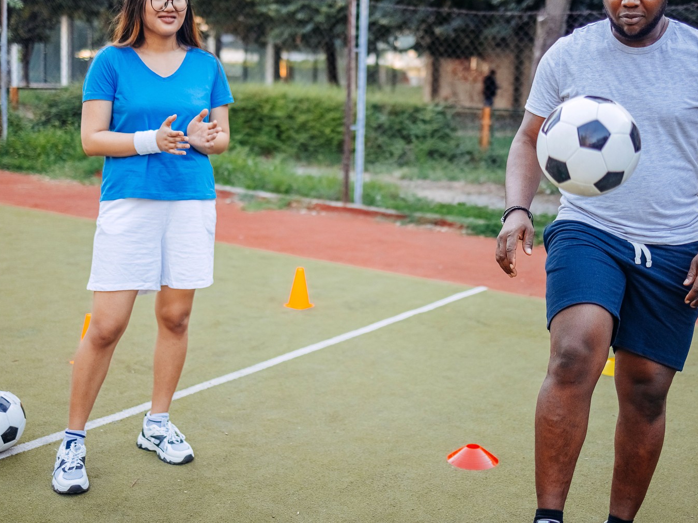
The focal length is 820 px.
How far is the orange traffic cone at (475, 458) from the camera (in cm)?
347.9
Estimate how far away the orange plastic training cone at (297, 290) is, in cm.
594.5
